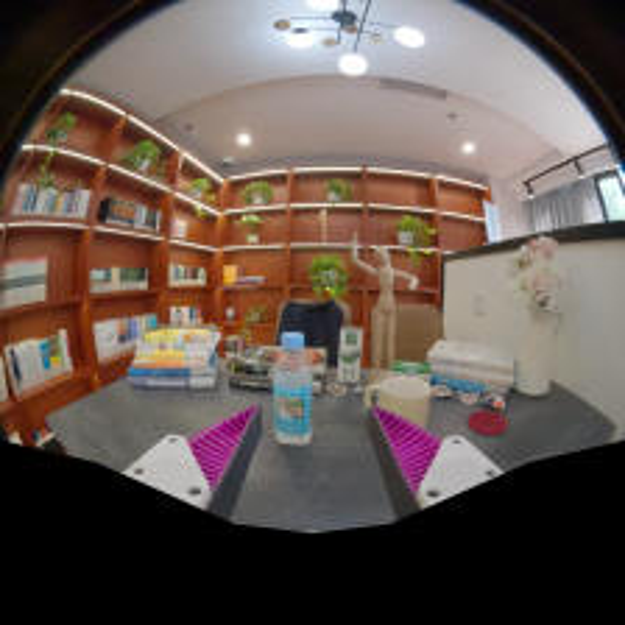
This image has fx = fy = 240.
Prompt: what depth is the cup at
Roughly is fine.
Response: 31 cm

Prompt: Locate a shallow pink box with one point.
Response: can't see any shallow pink box

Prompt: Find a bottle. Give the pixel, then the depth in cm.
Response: (294, 392), 32 cm

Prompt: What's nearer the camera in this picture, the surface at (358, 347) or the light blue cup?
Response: light blue cup not visible

